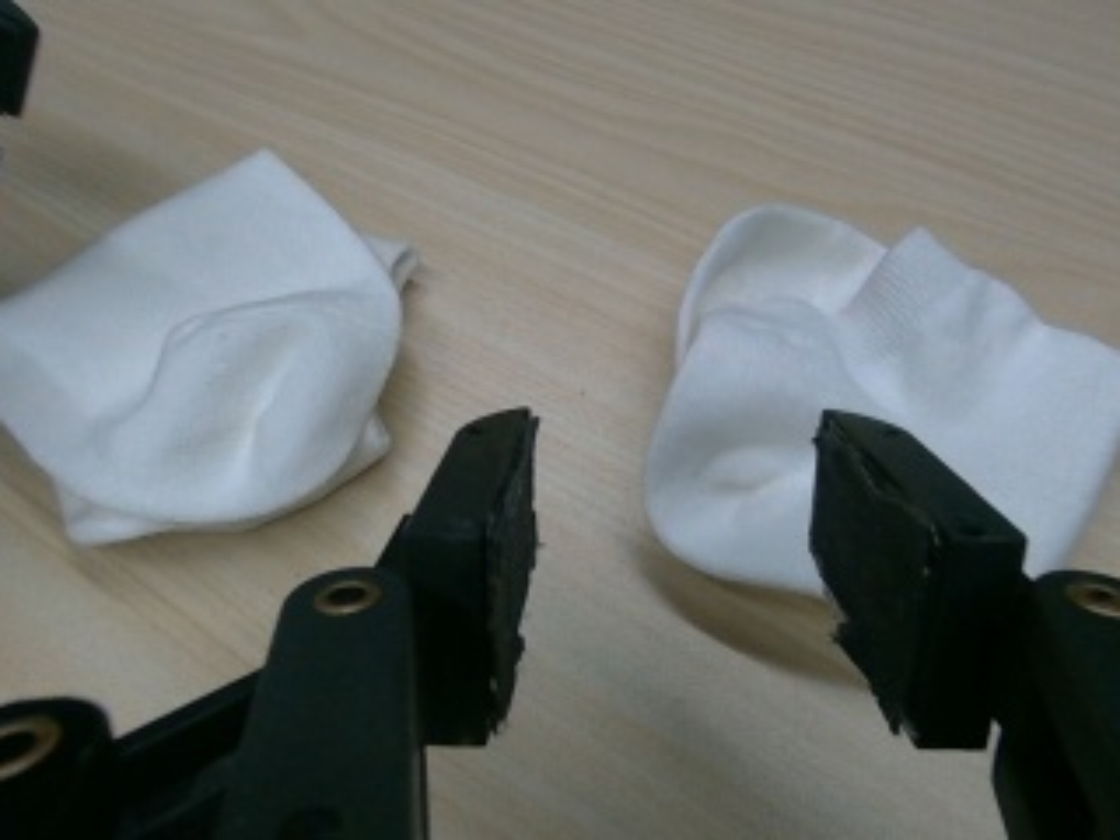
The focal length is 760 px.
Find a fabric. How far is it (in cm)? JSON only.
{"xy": [180, 369], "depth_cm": 14.5}
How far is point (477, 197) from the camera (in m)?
0.212
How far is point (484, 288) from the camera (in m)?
0.192
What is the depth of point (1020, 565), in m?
0.069
